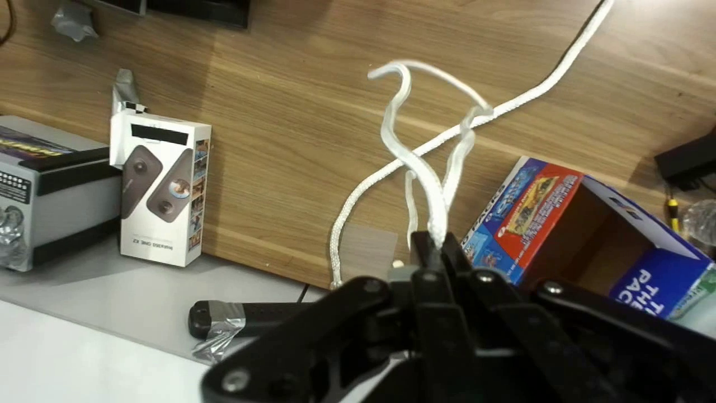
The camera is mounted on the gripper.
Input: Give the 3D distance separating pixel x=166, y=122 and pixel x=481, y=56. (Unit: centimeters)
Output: 47.7
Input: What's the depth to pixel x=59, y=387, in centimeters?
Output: 42.1
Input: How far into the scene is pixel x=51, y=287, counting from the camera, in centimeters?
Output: 56.1
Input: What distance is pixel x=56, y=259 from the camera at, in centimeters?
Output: 61.8
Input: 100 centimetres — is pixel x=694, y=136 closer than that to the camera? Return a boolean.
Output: True
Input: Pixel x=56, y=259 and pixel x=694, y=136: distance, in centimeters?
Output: 97.3
